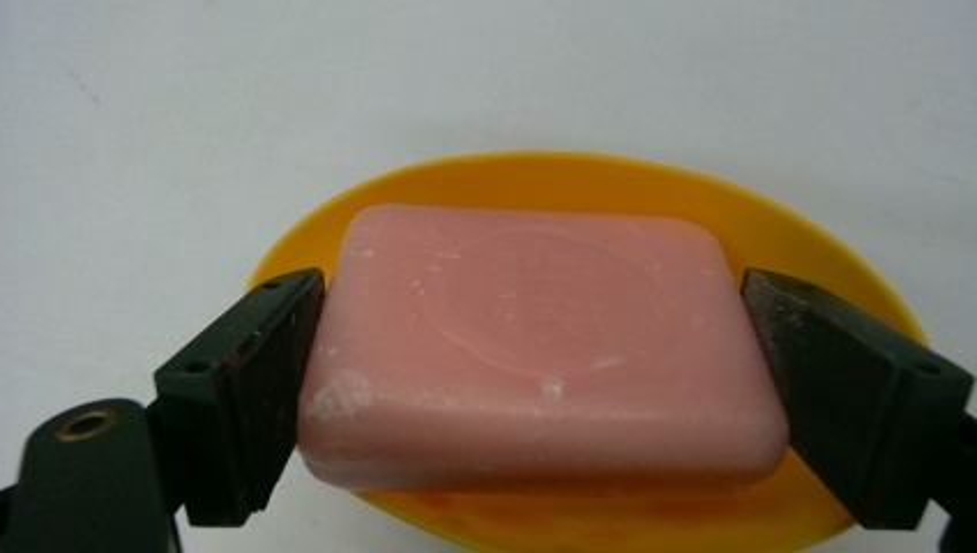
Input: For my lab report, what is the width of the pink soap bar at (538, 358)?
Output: Roughly 4.3cm
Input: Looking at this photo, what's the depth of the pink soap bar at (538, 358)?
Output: Roughly 7.4cm
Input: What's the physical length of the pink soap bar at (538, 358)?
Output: Roughly 6.8cm
